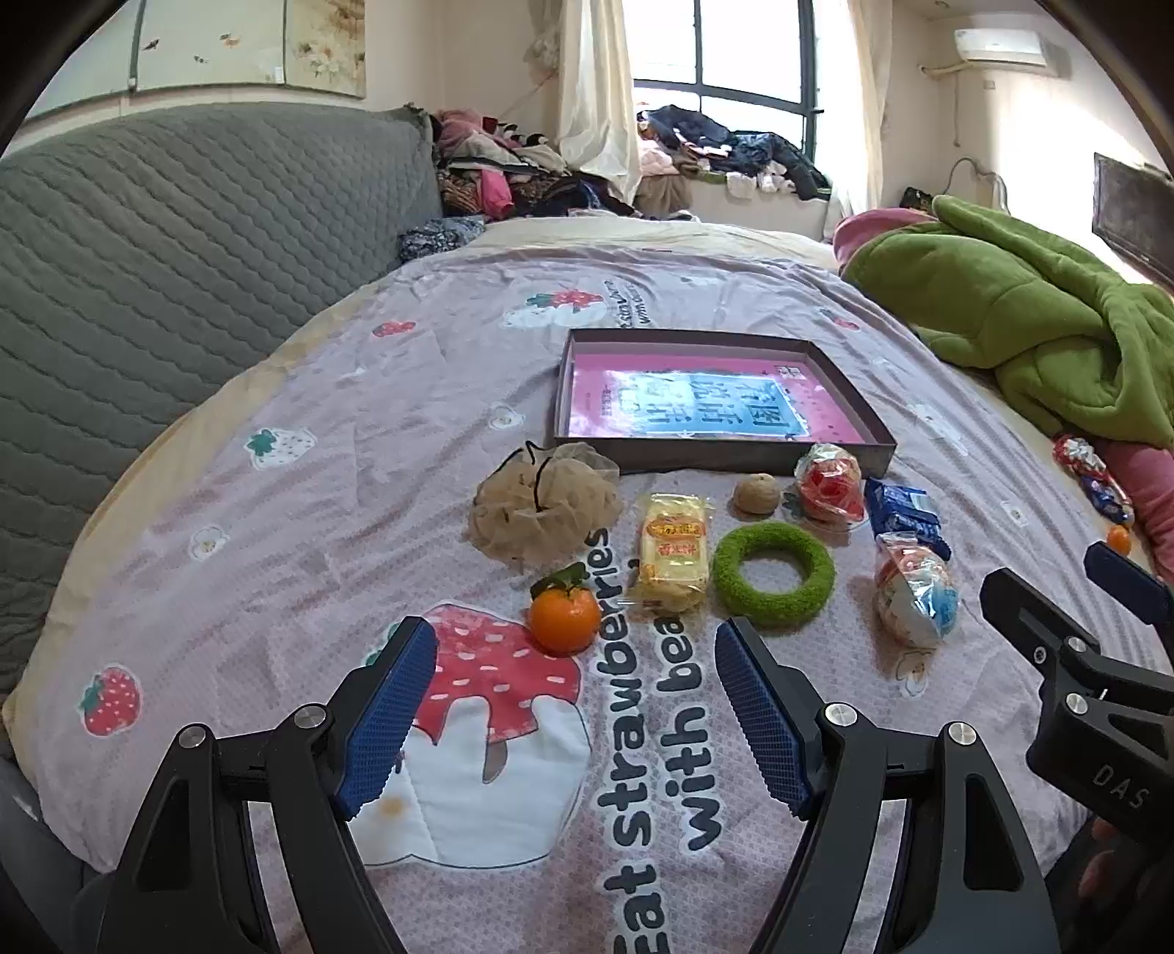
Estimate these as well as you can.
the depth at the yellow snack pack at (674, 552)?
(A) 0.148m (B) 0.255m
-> (B) 0.255m
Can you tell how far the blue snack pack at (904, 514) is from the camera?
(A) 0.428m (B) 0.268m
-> (B) 0.268m
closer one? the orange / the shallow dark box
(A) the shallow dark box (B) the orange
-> (B) the orange
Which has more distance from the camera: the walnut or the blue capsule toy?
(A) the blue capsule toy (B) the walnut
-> (B) the walnut
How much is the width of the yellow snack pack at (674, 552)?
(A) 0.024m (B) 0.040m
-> (B) 0.040m
